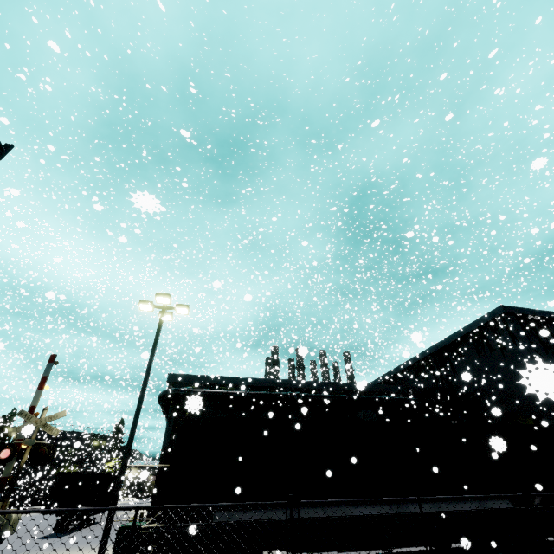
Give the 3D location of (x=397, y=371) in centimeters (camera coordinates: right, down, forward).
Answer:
(1737, 1363, 3984)

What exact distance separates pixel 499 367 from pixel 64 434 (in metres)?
75.7

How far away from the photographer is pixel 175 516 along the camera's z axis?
7.59m

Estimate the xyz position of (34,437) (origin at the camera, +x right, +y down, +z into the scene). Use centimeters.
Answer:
(-1007, 666, 1148)

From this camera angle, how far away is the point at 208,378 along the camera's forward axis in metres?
25.9

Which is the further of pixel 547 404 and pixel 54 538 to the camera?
pixel 547 404

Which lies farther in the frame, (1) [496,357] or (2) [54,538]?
(1) [496,357]

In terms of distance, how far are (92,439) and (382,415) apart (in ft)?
219

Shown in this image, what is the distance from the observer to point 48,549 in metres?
13.4

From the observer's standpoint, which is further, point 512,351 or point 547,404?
point 512,351

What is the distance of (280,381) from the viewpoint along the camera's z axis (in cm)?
2581

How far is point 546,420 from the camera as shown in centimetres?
2286

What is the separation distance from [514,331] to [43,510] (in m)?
33.5

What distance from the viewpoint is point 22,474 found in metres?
51.9

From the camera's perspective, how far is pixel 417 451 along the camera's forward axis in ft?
32.9

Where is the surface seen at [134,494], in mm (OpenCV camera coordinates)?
(-29832, 45609, 58031)

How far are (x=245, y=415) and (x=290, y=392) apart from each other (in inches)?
183

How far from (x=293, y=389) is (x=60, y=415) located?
19981 mm

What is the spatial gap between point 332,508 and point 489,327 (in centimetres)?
2864

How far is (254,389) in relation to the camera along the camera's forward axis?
27.2m

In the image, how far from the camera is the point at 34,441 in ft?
37.2

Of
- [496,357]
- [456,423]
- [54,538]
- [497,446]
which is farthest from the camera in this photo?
[496,357]

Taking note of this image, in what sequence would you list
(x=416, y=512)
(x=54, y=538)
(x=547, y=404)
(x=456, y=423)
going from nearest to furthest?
(x=416, y=512), (x=456, y=423), (x=54, y=538), (x=547, y=404)
